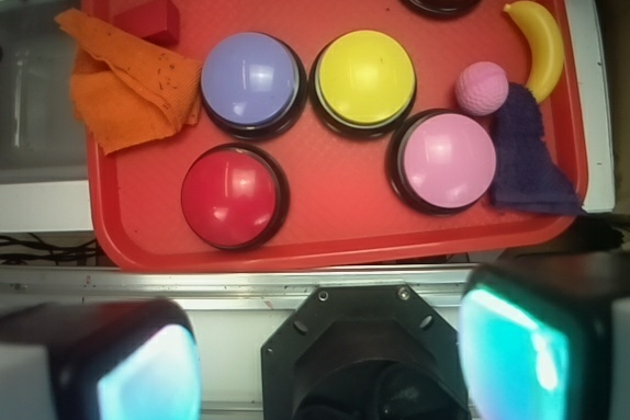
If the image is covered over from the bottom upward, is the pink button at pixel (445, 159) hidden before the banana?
yes
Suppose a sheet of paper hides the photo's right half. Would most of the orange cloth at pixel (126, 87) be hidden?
no
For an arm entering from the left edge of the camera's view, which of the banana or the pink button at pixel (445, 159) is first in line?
the pink button
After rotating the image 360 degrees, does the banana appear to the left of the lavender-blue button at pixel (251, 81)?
no
